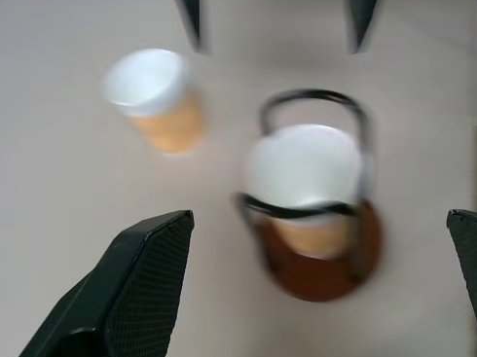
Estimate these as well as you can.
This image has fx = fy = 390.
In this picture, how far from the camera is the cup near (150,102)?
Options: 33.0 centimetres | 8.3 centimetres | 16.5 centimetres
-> 33.0 centimetres
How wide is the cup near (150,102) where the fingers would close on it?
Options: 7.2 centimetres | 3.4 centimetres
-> 7.2 centimetres
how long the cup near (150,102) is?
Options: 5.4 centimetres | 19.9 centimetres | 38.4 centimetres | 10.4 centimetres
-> 10.4 centimetres
